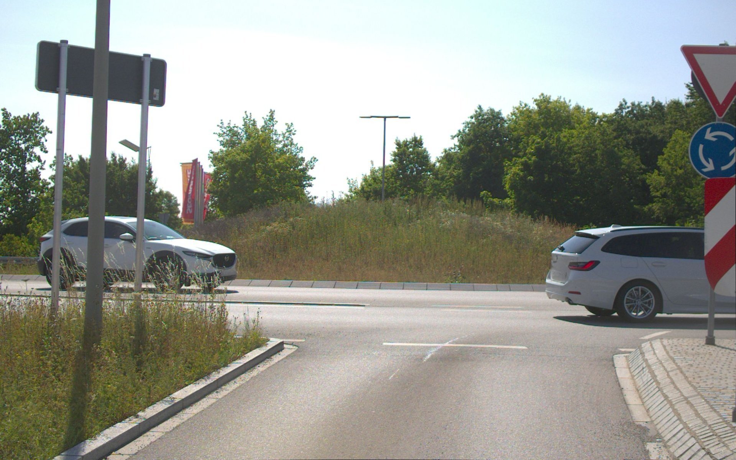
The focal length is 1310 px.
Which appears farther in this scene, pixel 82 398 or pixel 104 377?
pixel 104 377

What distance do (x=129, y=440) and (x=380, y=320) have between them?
1058 centimetres

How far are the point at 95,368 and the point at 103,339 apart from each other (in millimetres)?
1467

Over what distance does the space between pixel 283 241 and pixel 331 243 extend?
5.70 feet

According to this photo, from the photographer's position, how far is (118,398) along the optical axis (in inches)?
353

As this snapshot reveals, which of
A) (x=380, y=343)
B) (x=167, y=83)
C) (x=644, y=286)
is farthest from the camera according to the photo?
(x=644, y=286)

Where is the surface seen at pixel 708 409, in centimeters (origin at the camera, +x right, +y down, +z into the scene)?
(241, 128, 923)

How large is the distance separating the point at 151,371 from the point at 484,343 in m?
6.36

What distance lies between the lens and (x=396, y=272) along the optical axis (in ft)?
111

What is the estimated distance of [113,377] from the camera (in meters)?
9.13

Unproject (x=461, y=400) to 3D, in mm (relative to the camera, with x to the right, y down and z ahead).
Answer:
(771, 1398, 10558)

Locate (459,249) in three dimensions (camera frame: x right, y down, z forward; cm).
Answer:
(261, 66, 3625)

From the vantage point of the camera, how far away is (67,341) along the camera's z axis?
11.0 meters

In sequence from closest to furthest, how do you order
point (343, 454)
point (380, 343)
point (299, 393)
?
point (343, 454) → point (299, 393) → point (380, 343)

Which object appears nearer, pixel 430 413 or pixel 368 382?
pixel 430 413

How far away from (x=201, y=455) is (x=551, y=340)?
8.61m

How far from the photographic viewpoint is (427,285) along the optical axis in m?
29.0

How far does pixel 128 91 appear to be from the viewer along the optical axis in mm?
13726

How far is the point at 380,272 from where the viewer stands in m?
34.2

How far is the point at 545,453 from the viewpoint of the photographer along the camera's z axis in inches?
331

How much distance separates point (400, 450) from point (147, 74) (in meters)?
6.76

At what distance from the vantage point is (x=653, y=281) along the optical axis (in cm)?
1927

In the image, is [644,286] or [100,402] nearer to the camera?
[100,402]
